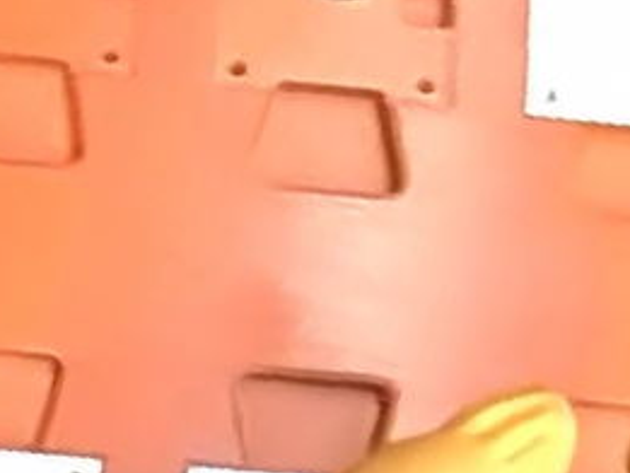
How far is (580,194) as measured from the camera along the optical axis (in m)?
0.31

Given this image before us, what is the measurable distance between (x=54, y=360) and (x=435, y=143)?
0.08 meters

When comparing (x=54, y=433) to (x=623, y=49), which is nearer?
(x=54, y=433)

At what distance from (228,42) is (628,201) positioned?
82 millimetres

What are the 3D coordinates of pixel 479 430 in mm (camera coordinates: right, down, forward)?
(23, 27, 226)

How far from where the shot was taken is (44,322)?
285 millimetres

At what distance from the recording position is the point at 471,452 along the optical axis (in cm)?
22.4

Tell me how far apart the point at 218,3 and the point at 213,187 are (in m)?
0.04

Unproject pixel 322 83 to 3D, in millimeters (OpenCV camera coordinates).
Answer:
(1, -29, 306)

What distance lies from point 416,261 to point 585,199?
0.119 feet

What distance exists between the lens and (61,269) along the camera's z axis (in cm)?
28.8

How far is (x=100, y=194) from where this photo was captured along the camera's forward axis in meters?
0.29

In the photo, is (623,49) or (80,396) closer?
(80,396)

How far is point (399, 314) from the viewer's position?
29.4cm

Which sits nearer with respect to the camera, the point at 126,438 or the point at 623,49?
the point at 126,438

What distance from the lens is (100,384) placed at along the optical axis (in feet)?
0.93

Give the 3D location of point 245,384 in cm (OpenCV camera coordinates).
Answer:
(-1.3, 2.7, 28.8)

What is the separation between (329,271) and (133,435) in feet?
0.15

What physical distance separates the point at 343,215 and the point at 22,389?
0.07 meters

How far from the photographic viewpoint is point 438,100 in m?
0.31

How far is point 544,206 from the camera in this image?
308mm
